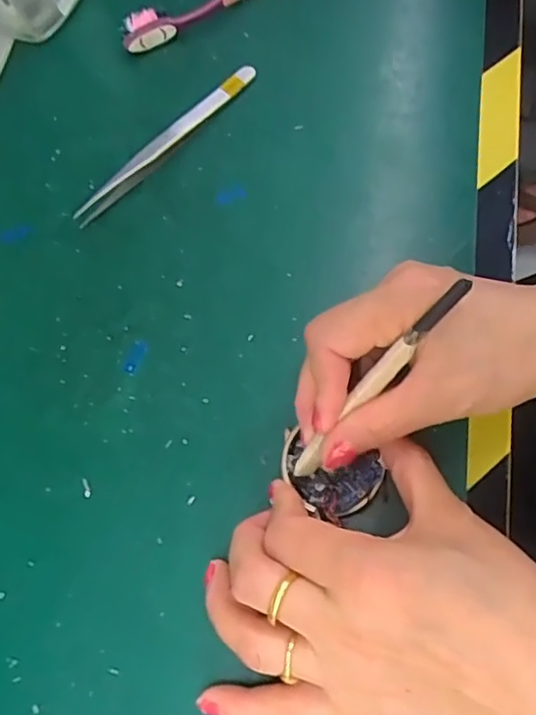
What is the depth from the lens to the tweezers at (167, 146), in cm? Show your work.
Edges: (80, 219), (251, 66)
Actual size parallel to the image plane ≈ 12.5 cm
Size in pixels = √((251 - 80)² + (219 - 66)²) = 229 px
Focal length ≈ 610 px
Distance from the camera = focal length · actual size / size in pixels = 610 · 12.5 / 229 = 33.3 cm
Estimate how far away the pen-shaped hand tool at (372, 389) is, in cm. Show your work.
Edges: (464, 277), (295, 476)
Actual size parallel to the image plane ≈ 10.0 cm
Size in pixels = √((464 - 295)² + (476 - 277)²) = 261 px
Distance from the camera = focal length · actual size / size in pixels = 610 · 10.0 / 261 = 23.4 cm
